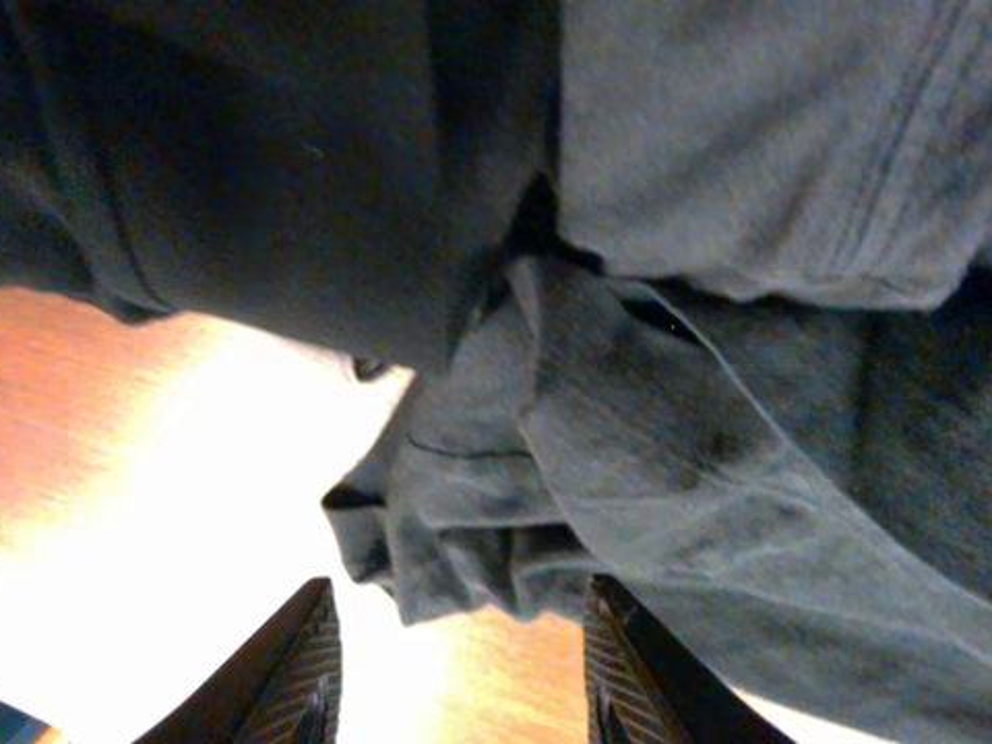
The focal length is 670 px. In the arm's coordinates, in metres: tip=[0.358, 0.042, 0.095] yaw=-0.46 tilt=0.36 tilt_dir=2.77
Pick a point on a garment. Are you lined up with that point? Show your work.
Garment: pixel (674, 455)
Going straight down, the gripper lands at: (557, 419)
Offset right in the image ≈ 0.025 m
Offset up in the image ≈ -0.005 m
Image right, in the arm's axes = (cos(yaw), sin(yaw)) = (cos(-0.46), sin(-0.46)) = (0.896, -0.444)
Image up, in the arm's axes = (-sin(yaw), cos(yaw)) = (0.444, 0.896)
Move = offset right × image right + offset up × image up = 0.025 × (0.896, -0.444) + (-0.005) × (0.444, 0.896) = (0.020, -0.016) m
New position = tip + move = (0.358, 0.042) + (0.020, -0.016) = (0.378, 0.026) m
Distance to move = √(0.020² + (-0.016)²) = 0.026 m
Lined up (within 0.02 m)? 0.026 ≥ 0.02, so no
